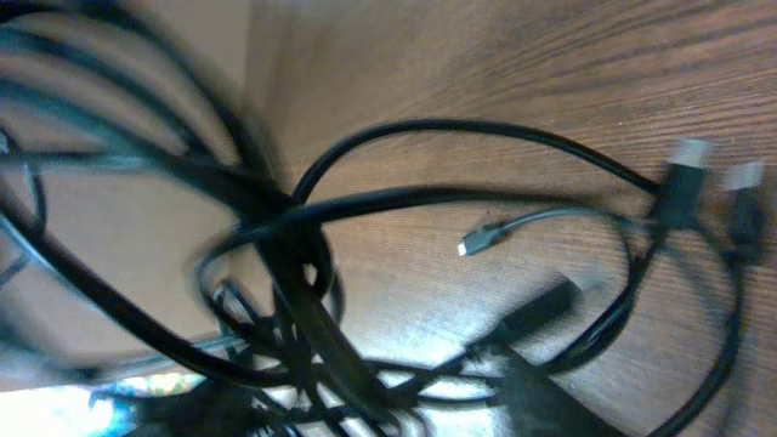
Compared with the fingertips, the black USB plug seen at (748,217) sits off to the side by 0.12m right.
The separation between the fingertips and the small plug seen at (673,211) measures 0.13m.
